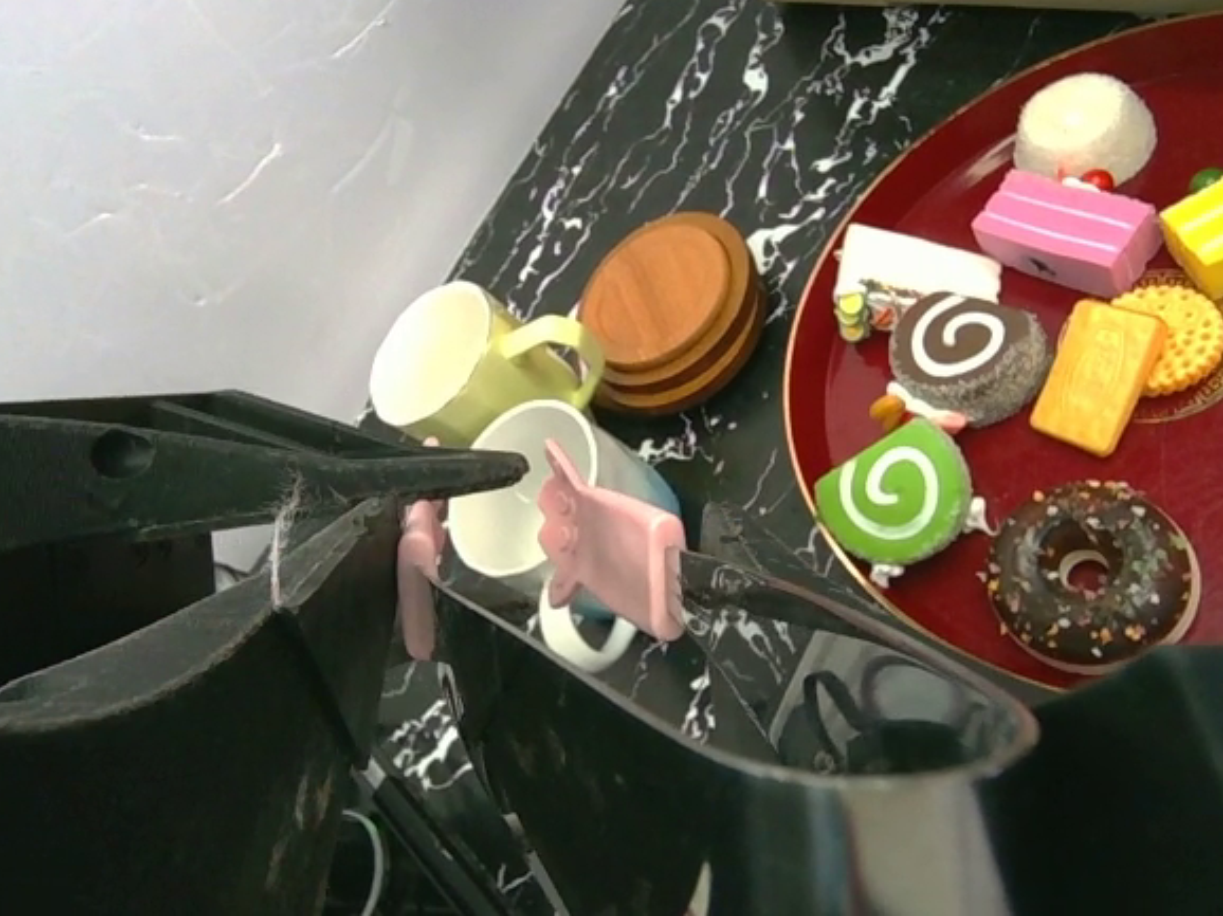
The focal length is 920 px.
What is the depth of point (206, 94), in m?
0.597
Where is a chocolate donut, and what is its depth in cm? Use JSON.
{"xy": [1094, 523], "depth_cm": 32.4}
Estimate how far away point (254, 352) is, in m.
0.677
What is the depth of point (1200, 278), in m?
0.357
